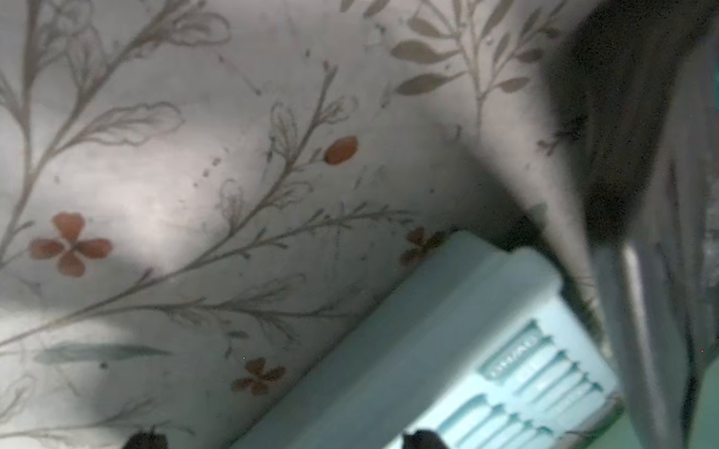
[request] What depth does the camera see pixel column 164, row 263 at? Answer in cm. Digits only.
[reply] 9.7
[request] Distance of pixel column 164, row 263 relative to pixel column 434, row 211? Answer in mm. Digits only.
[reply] 66
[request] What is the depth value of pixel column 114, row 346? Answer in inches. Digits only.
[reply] 4.1
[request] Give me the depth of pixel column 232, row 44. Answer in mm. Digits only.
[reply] 79
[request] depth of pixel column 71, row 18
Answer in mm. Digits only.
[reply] 66
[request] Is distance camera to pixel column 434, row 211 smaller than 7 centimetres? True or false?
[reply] false
